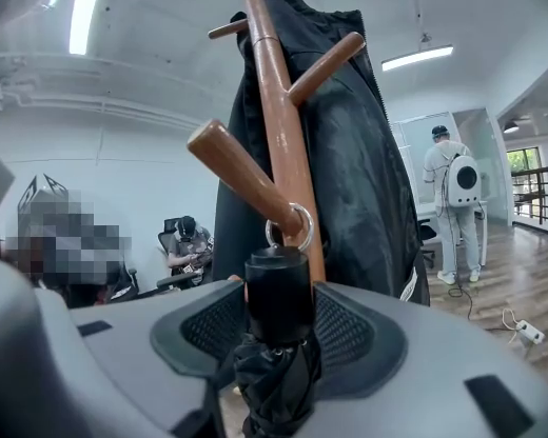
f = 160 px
Prompt: How far from the camera would you say the point at <212, 97> is?
Response: Approx. 255.8 cm.

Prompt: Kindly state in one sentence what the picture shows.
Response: The picture shows a gripper positioned in front of a wooden coat stand that holds dark items, with people in the room behind it.

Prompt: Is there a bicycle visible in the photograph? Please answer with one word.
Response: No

Prompt: Along the viewing direction, how far away is the point at <400, 175>?
Response: Approx. 13.1 cm.

Prompt: How do the folded black umbrella at <278, 300> and the point at <159, 140> compare, which is closer to the camera?
Response: The folded black umbrella at <278, 300>.

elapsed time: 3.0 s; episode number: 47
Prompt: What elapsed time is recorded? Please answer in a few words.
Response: 3.0 s

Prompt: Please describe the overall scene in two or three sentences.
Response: The photograph shows an indoor room with white walls, a wood-look floor and ceiling lights, viewed from between the grey jaws of a gripper. A wooden coat stand holding a dark jacket stands in the centre, with a black item hanging by a ring in front of it. In the background, one person is seated on the left and another stands on the right wearing a white backpack-like device.

